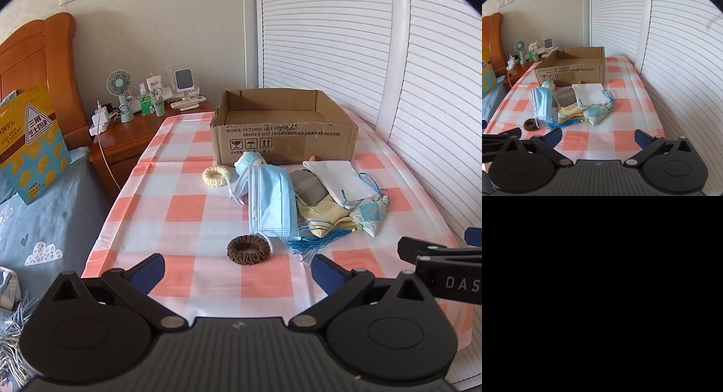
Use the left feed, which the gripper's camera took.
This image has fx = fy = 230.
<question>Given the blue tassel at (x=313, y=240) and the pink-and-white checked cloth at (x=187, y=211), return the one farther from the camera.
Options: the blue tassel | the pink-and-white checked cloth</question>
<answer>the pink-and-white checked cloth</answer>
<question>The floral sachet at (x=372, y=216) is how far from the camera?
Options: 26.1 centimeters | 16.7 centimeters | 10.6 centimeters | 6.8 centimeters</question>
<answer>26.1 centimeters</answer>
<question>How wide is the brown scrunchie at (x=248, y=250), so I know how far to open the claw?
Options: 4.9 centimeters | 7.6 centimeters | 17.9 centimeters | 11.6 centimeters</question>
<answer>4.9 centimeters</answer>
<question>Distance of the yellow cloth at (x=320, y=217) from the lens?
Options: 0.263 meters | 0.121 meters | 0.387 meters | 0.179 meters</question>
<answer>0.263 meters</answer>
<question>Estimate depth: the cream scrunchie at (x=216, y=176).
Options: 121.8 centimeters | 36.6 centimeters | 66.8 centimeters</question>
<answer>36.6 centimeters</answer>
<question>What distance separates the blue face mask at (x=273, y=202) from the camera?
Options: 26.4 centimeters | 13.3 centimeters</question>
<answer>26.4 centimeters</answer>
